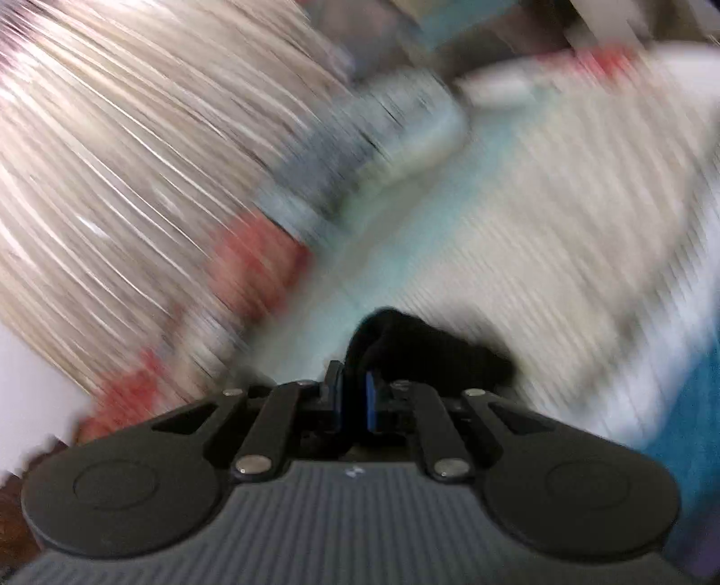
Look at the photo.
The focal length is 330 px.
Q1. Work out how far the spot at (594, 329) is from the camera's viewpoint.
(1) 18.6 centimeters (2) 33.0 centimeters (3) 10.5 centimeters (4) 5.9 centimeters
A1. 1

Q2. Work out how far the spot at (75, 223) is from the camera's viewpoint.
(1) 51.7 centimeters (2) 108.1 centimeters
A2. 2

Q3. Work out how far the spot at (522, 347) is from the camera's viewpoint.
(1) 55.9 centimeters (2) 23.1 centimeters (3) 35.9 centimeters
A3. 2

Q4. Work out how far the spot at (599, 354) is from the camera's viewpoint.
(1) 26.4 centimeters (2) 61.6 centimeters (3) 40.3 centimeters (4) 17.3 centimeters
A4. 4

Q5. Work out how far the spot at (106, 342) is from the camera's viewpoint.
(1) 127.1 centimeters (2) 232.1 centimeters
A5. 1

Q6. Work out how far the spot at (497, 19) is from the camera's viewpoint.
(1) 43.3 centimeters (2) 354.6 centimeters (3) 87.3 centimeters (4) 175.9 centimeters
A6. 1

